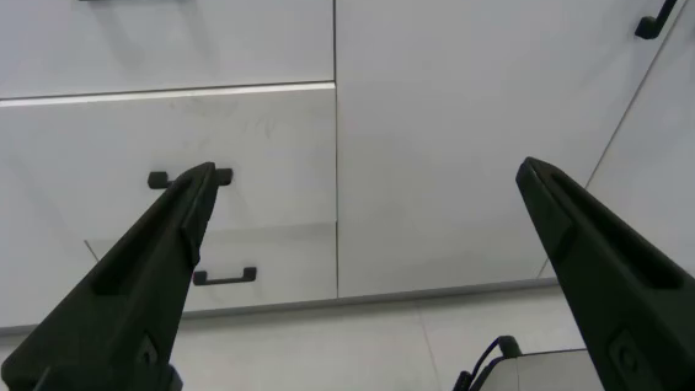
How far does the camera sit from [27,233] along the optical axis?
551mm

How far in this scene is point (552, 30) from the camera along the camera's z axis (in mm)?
462

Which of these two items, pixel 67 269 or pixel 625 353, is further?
pixel 67 269

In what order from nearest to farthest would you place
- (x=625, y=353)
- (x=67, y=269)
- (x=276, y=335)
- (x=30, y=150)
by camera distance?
(x=625, y=353) < (x=30, y=150) < (x=67, y=269) < (x=276, y=335)

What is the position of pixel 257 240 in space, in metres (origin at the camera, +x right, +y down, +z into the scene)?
(-0.140, 0.069, 0.616)

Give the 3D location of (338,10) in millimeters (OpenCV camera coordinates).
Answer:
(-10, -192, 417)

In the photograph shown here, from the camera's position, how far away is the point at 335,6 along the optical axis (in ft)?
1.367

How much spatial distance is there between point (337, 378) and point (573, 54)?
2.104ft

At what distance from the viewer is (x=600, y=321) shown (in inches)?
3.63

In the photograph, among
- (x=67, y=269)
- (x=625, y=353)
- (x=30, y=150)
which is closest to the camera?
(x=625, y=353)

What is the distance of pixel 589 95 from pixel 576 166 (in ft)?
0.401

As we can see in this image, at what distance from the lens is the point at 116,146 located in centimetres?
47.7

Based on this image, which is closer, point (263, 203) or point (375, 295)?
point (263, 203)

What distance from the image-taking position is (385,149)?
540mm

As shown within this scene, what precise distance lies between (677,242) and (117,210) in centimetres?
97.7

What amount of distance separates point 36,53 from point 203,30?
17.6cm

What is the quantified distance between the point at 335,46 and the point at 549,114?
0.303 meters

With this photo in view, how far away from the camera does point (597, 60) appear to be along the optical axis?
496mm

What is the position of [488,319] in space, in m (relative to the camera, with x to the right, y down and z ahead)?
(0.293, 0.257, 0.837)

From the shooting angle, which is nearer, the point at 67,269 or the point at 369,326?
the point at 67,269

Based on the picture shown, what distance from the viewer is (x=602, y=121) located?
22.00 inches

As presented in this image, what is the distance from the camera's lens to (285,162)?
0.523 m

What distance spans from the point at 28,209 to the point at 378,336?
61.9cm
